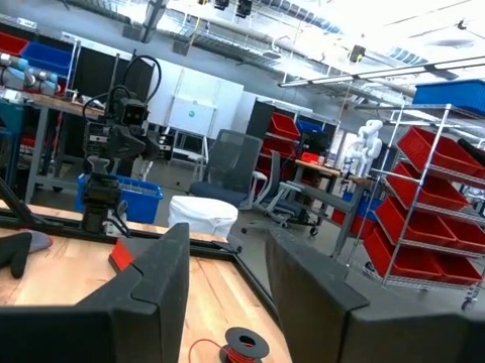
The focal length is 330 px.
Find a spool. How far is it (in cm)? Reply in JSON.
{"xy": [245, 342], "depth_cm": 48.7}
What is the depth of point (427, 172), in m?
2.669
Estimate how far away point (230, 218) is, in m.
1.960
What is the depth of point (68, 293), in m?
0.541
